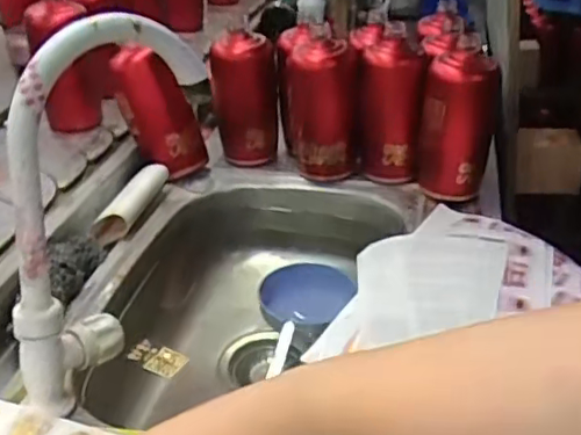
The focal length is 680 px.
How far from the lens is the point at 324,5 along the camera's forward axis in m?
1.437

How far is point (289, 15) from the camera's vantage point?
1.469 meters

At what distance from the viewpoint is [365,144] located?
0.936m

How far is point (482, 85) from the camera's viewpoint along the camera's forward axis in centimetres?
79.9

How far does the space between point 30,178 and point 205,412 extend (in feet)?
0.846

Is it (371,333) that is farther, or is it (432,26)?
(432,26)

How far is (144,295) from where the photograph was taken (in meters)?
1.080

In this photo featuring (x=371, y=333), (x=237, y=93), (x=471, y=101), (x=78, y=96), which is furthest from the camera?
(x=78, y=96)

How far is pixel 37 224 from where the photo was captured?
1.604ft

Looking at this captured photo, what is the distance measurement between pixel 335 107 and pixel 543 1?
1502 mm

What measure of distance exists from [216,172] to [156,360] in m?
0.326

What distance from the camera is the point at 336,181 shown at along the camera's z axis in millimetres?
881

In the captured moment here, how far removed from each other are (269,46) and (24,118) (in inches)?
16.90

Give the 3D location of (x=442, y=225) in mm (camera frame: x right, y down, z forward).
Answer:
(174, 9, 773)

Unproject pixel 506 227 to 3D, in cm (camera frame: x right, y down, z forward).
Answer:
(24.6, 1.2, 76.8)

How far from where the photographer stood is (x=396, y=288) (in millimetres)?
662

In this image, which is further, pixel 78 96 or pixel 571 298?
pixel 78 96

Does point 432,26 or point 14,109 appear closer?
point 14,109

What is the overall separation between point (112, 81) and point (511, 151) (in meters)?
0.637

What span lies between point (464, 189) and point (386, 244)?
151 millimetres

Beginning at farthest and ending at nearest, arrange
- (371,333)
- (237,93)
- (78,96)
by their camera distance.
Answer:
(78,96) > (237,93) > (371,333)

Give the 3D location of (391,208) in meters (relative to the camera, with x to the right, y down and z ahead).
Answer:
(0.127, -0.012, 0.856)

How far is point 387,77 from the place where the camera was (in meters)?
0.800
